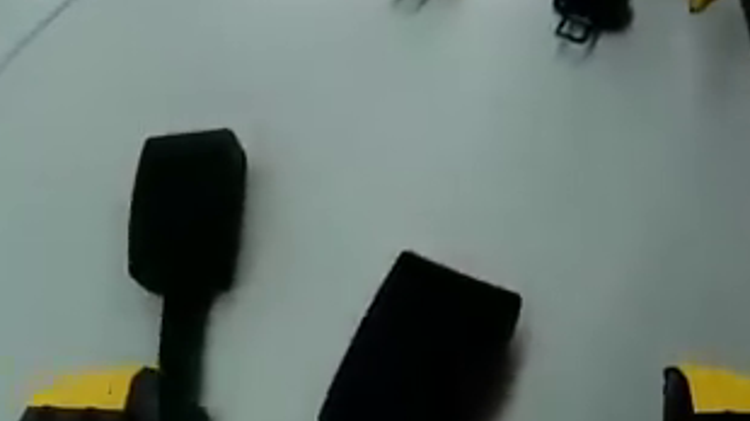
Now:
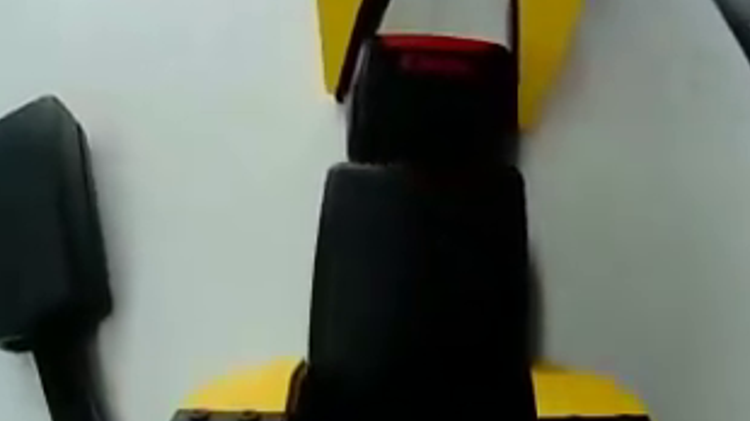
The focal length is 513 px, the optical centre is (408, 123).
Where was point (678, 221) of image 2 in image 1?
[658, 361]
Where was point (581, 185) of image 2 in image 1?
[593, 310]
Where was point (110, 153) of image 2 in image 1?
[261, 177]
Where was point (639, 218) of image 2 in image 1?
[627, 349]
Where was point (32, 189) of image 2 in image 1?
[201, 192]
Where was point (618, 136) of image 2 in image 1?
[640, 281]
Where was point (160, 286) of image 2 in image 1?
[271, 284]
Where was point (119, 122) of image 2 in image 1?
[276, 158]
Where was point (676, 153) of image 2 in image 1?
[683, 308]
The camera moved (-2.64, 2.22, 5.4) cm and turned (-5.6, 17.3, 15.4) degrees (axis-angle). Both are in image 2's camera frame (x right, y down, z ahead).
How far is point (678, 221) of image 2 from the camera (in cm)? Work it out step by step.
Same point in image 1: (658, 361)
Lens distortion: too large to triangulate
Depth by eye ≈ 15.1 cm
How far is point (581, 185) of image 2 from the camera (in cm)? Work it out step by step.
Same point in image 1: (593, 310)
Lens distortion: too large to triangulate
Depth by eye ≈ 15.9 cm
